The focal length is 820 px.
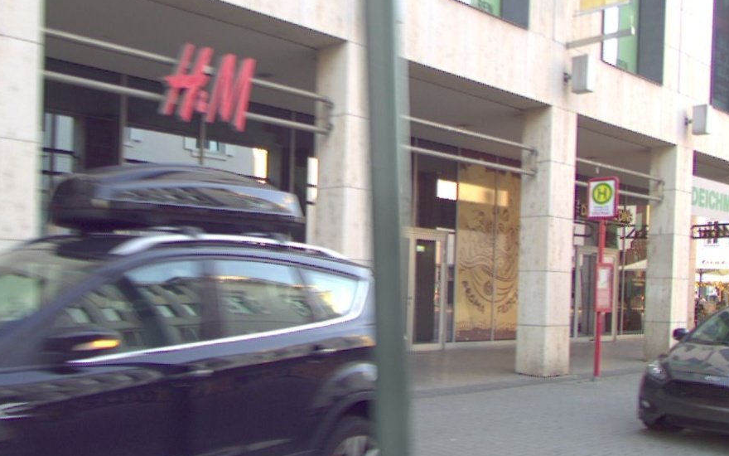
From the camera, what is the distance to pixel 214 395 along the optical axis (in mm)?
4218

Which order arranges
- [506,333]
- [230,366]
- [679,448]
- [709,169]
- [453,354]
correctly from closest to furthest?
[230,366]
[679,448]
[453,354]
[506,333]
[709,169]

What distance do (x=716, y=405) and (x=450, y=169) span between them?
14.1m

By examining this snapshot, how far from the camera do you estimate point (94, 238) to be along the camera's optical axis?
4.35 m

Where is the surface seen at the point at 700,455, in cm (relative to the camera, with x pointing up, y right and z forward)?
(-202, 300, 814)

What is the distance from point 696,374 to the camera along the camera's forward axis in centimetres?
874

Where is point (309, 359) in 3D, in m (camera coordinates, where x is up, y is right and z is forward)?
(-0.71, -0.32, 4.65)

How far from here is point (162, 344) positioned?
420 cm

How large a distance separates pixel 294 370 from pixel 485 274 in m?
14.6

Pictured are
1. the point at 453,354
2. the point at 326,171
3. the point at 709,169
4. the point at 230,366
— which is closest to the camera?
the point at 230,366

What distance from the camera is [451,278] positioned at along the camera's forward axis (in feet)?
58.3

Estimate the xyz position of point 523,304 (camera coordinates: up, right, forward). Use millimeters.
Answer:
(-1241, 2525, 14298)

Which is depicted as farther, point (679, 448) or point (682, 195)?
point (682, 195)

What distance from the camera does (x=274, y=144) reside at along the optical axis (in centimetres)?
1810

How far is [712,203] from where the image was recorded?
64.3 feet

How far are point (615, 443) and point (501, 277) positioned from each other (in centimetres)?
1097

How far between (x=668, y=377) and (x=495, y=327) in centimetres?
1019

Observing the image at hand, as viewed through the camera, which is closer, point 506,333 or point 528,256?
point 528,256

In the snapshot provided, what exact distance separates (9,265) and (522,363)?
36.9 ft

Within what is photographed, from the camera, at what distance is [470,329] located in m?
18.3

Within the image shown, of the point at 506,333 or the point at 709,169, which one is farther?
the point at 709,169

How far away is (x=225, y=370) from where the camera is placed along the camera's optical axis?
164 inches

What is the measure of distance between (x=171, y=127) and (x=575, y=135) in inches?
313
